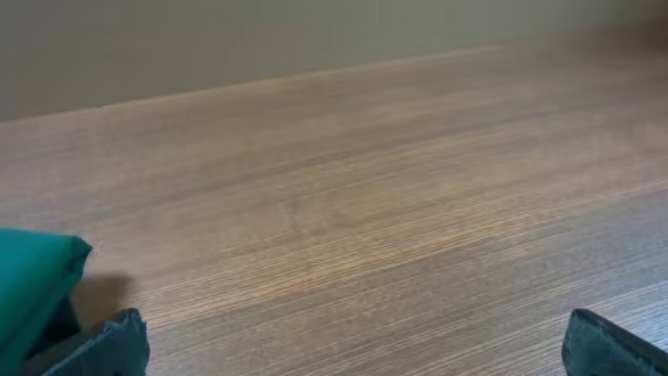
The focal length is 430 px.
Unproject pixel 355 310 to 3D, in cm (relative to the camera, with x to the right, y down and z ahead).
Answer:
(1.5, 8.3, 29.6)

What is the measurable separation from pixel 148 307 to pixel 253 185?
14.6cm

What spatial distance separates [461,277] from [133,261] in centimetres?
25.1

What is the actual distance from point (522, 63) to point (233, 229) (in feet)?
1.60

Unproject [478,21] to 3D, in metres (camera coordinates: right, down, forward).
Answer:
(0.225, -0.259, 0.653)

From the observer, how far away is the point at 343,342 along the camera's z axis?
0.28 m

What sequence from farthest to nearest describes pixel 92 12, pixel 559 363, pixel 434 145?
pixel 92 12 > pixel 434 145 > pixel 559 363

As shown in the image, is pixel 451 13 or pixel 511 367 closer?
pixel 511 367

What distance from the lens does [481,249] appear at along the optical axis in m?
0.33

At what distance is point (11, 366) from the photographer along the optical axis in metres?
0.23

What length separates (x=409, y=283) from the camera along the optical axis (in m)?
0.31

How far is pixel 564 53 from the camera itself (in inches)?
24.97

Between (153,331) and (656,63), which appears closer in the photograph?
(153,331)

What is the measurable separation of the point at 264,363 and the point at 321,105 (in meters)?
0.34

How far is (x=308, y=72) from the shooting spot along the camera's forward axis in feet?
2.04

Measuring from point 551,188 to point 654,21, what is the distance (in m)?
0.60

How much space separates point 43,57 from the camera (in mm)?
523

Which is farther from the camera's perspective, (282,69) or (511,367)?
(282,69)

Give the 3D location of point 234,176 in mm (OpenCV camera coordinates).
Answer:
(-97, -12, 431)

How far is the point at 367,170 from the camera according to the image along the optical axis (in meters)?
0.42

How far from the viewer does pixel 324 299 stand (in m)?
0.30

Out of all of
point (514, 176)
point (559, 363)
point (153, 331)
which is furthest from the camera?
point (514, 176)

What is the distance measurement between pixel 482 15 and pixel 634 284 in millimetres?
489
